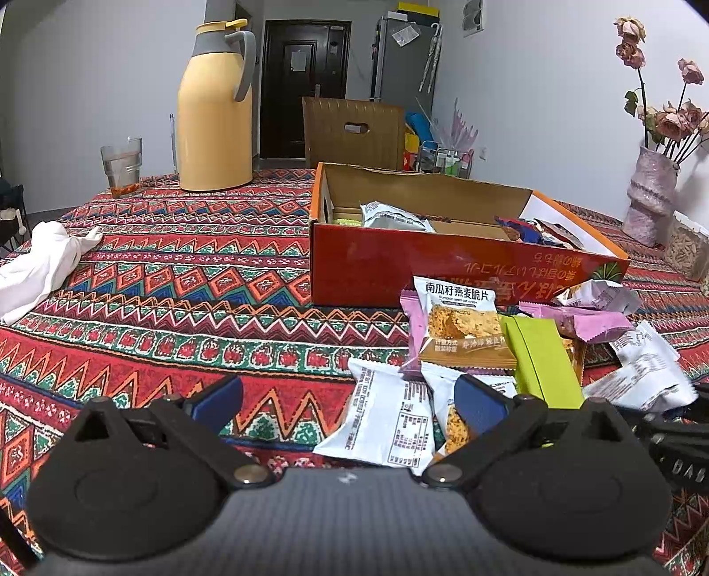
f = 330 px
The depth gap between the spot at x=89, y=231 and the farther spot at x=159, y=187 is 18.3 centimeters.
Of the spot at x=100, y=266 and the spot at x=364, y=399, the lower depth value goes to the spot at x=364, y=399.
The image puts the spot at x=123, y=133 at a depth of 208.6 centimeters.
